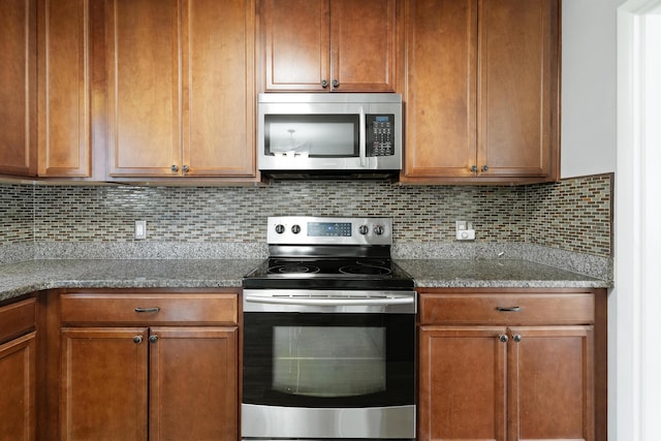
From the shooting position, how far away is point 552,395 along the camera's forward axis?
159 cm

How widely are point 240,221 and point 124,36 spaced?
1084mm

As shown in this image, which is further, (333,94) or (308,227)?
(308,227)

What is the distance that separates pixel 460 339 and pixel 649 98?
1213 mm

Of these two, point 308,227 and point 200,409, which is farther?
point 308,227

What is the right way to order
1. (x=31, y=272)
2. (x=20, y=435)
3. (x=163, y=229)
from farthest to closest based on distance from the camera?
(x=163, y=229)
(x=31, y=272)
(x=20, y=435)

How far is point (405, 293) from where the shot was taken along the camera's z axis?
159 cm

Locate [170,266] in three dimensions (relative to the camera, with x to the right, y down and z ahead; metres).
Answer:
(-0.81, 0.24, 1.91)

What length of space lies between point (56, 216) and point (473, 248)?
2.43 meters

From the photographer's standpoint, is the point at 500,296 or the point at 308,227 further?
the point at 308,227

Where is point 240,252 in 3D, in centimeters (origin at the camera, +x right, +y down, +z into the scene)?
(-52, 19, 219)

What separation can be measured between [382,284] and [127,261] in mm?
1444

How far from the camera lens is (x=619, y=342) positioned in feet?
5.04

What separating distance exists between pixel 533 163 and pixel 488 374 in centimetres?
104

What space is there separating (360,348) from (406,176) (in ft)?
2.80

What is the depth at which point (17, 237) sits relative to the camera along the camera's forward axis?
208 cm

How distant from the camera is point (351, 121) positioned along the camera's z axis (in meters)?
1.84

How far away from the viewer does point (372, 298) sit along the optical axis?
158cm

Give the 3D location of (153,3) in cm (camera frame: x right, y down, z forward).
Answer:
(-86, -106, 184)

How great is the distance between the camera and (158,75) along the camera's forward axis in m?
1.85

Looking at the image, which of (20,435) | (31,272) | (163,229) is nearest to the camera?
(20,435)

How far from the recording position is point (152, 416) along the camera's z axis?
5.21 feet

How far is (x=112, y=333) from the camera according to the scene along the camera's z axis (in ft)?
5.20
